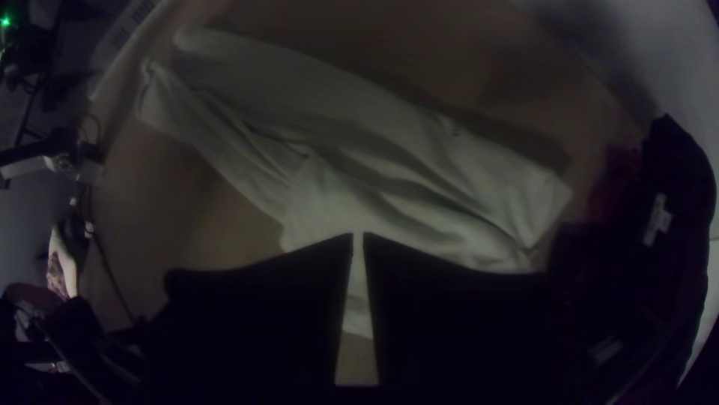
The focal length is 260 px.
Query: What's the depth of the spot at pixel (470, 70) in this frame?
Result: roughly 25.8 cm
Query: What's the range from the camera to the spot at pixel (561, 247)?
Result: roughly 19.8 cm
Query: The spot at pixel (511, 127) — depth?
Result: roughly 23.8 cm
